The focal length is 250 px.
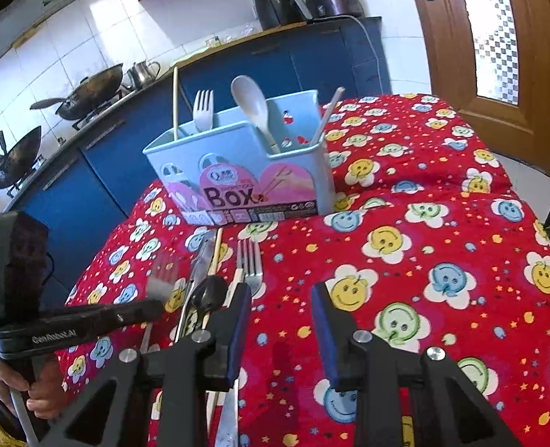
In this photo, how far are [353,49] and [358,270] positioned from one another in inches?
52.10

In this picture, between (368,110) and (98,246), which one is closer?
(368,110)

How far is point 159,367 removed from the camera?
0.207 feet

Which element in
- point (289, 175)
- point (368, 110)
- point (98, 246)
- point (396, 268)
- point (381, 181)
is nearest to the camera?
point (396, 268)

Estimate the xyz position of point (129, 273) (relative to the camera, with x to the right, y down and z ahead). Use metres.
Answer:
(-0.188, 0.064, 0.277)

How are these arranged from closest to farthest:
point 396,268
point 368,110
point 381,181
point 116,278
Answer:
point 396,268, point 381,181, point 116,278, point 368,110

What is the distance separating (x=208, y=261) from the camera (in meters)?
0.236

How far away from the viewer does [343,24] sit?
36.44 inches

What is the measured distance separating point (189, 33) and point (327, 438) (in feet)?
4.966

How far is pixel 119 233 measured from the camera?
361 millimetres

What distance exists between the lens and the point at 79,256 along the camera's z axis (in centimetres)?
66.8

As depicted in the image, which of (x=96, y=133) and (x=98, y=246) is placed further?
(x=98, y=246)

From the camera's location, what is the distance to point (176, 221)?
35.3cm

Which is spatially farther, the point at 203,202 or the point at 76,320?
the point at 203,202

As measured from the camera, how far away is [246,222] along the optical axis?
27.1cm

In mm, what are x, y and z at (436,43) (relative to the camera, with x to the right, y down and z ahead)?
(854, -968, 850)

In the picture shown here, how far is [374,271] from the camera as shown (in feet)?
0.550

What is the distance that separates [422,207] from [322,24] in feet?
3.720

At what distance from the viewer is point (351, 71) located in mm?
1085

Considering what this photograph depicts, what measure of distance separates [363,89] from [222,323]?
1442mm

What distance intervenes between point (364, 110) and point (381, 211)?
0.882ft

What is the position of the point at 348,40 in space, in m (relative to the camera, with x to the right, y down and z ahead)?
(0.373, -0.947, 0.987)

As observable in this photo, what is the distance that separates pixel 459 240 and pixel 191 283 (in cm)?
23.8
